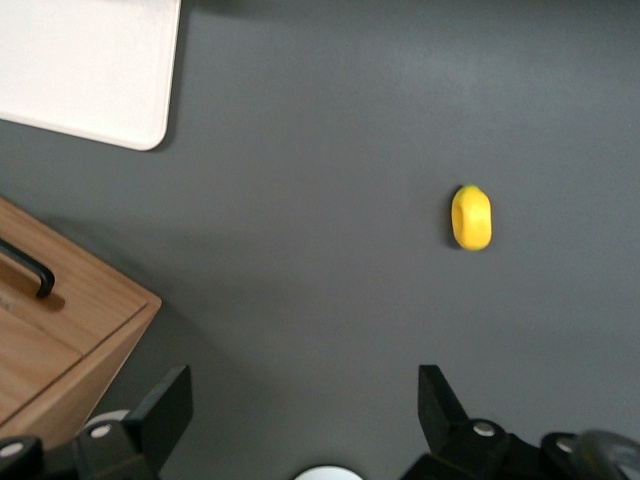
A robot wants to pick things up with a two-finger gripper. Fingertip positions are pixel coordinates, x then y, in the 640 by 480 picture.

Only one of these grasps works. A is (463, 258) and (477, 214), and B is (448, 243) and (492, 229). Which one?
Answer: B

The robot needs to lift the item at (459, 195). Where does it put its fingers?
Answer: [[444, 216], [492, 214]]

